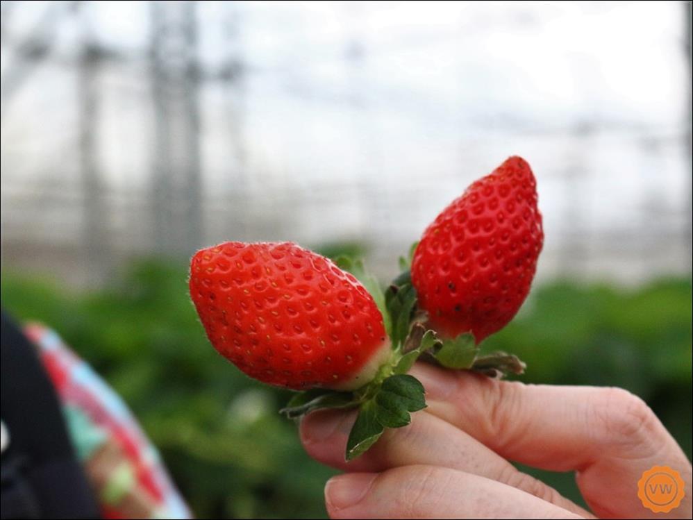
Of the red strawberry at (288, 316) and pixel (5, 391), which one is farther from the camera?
Pixel (5, 391)
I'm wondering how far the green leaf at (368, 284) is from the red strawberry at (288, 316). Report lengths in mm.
30 millimetres
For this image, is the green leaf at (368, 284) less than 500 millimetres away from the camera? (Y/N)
Y
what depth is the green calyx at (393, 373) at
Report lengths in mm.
274 millimetres
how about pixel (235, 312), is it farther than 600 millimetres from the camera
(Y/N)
N
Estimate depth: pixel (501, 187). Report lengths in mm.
283 millimetres
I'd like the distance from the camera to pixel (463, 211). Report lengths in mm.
283 millimetres
